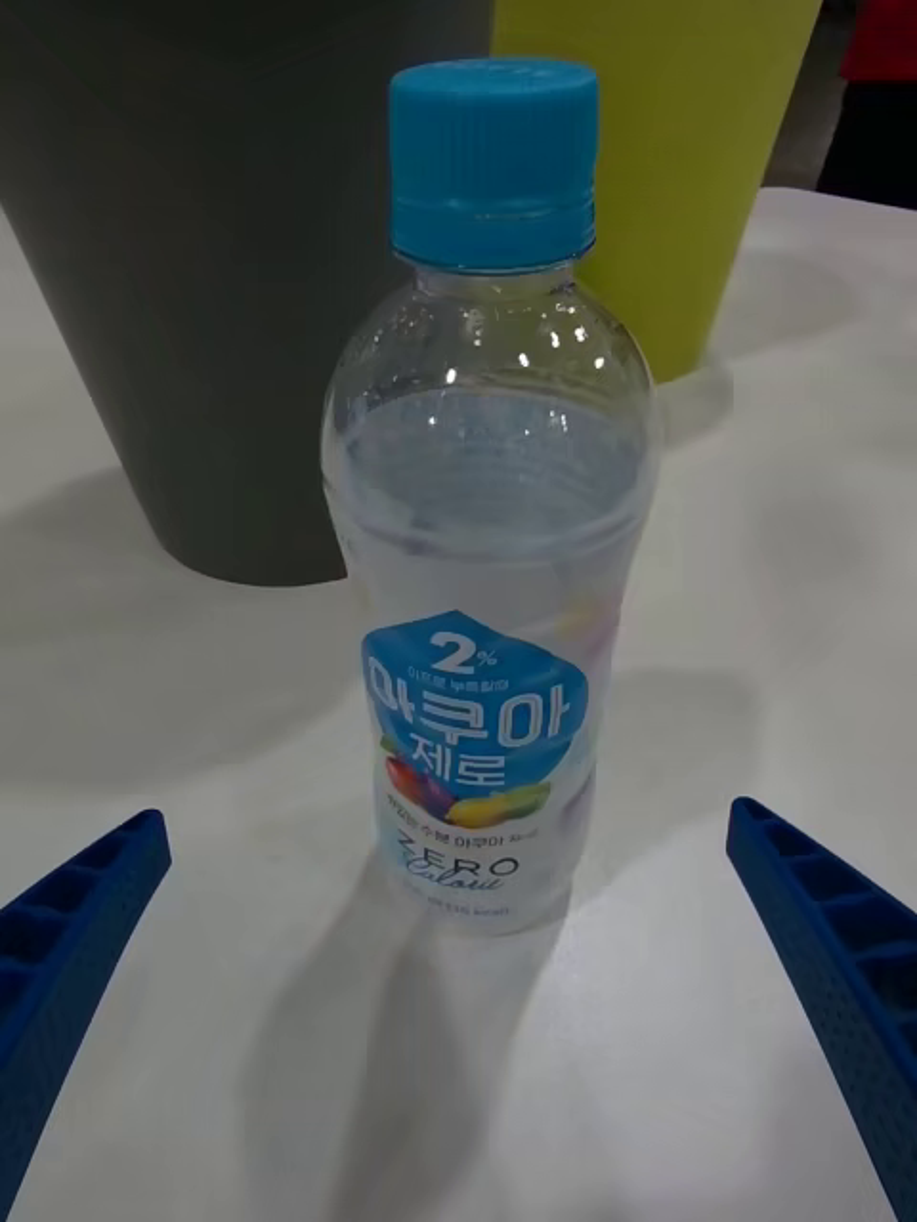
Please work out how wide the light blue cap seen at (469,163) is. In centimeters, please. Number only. 2.9
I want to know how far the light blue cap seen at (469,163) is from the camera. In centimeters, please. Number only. 10.0
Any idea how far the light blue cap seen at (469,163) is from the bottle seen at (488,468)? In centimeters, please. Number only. 4.3
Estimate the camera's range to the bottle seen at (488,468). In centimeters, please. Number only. 12.2
